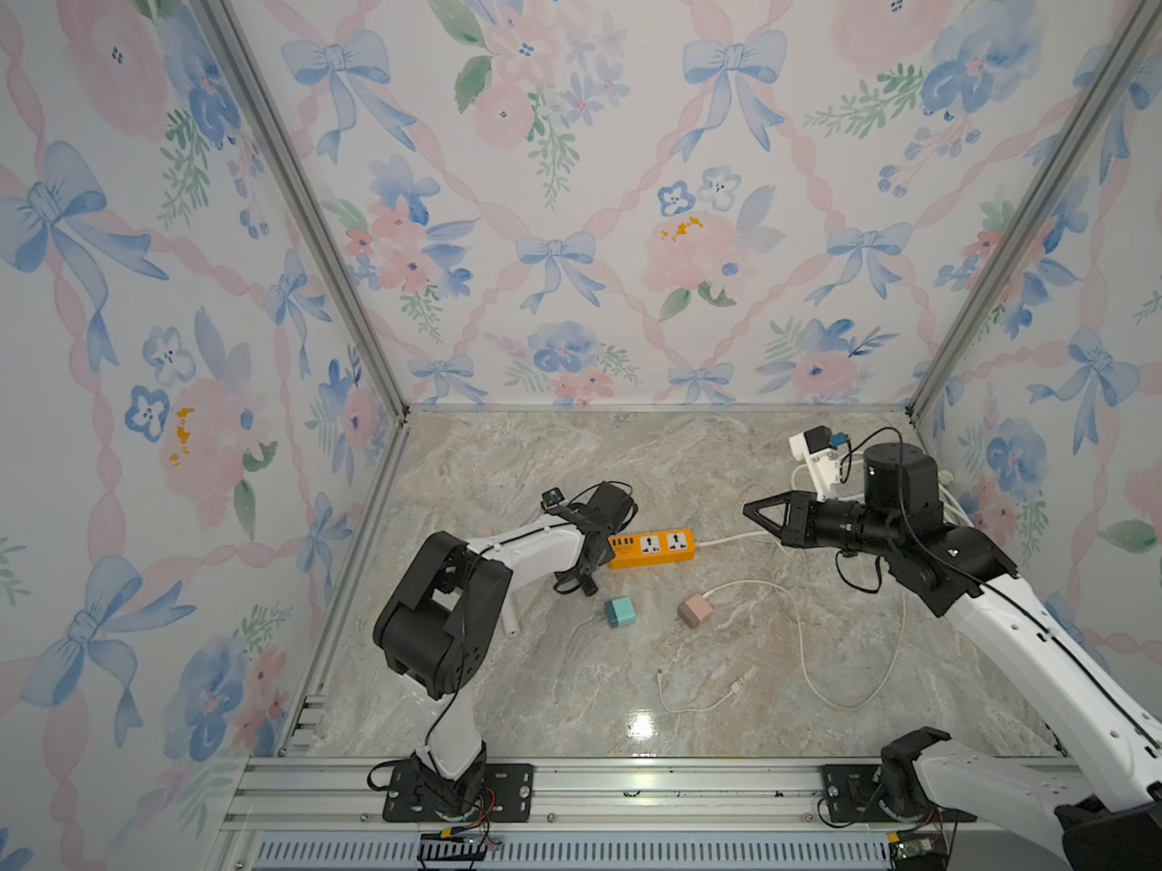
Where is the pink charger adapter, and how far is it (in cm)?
(692, 612), 90.3 cm
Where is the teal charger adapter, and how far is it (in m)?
(620, 611), 0.906 m
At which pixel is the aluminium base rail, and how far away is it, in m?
(362, 814), 0.736 m
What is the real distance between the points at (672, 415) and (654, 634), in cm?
50.8
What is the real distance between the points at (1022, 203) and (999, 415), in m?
0.36
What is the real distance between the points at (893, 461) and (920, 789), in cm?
40.4
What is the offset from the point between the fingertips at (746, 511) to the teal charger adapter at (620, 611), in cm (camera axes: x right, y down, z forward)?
-16.9, 18.4, 18.6
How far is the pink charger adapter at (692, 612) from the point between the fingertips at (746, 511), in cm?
26.4
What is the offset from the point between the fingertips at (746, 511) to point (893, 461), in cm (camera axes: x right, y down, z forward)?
11.4, -6.5, -16.6
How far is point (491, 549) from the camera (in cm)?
54.8
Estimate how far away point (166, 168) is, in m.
0.64
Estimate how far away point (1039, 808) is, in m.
0.49
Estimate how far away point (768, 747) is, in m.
0.80
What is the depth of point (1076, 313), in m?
0.83
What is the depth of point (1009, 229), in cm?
93.3
